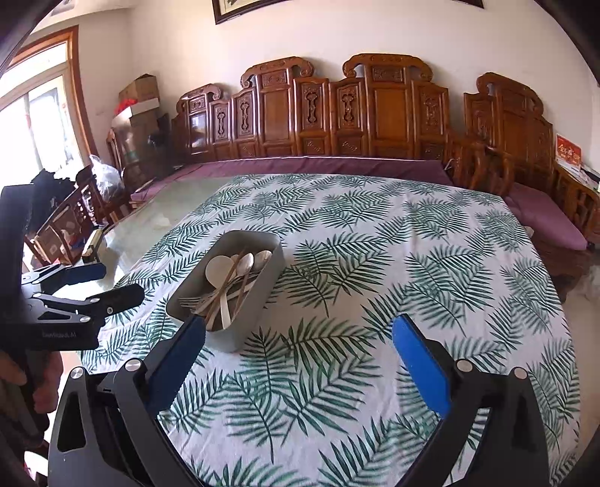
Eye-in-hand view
- Straight-line distance, the grey tray seen at (263, 300) to the utensils seen at (229, 281)? [mm] No need to be exact. Answer in a sentence.
- I'd say 68 millimetres.
- Which of the surface at (409, 104) or the utensils seen at (229, 281) is the shorter distance from the camera? Answer in a sentence.
- The utensils seen at (229, 281) are nearer.
- Tell me how far into the scene the grey tray seen at (263, 300) sits, measured from the camera. [mm] No need to be exact. Tell me briefly.
- 340 millimetres, roughly.
- Of the surface at (184, 229) and the surface at (350, 151), which one is farther from the camera? Tell me briefly.
- The surface at (350, 151).
